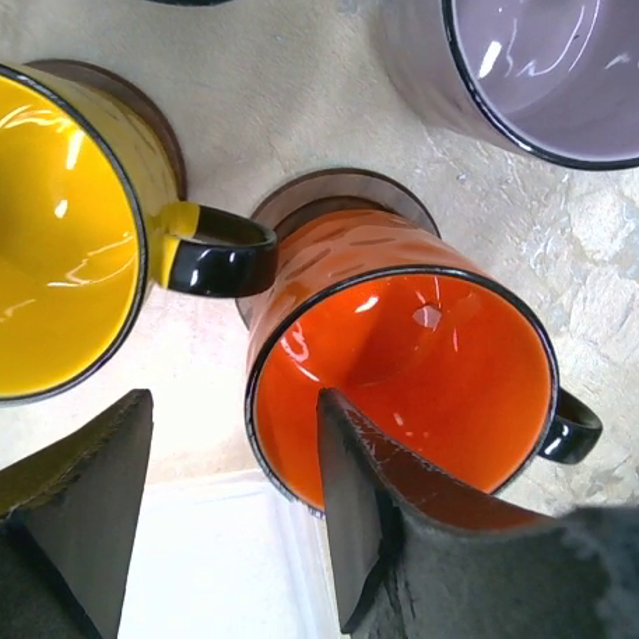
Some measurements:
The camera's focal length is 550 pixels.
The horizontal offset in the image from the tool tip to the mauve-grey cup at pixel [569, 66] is 121 mm right.
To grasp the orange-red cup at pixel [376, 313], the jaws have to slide right.
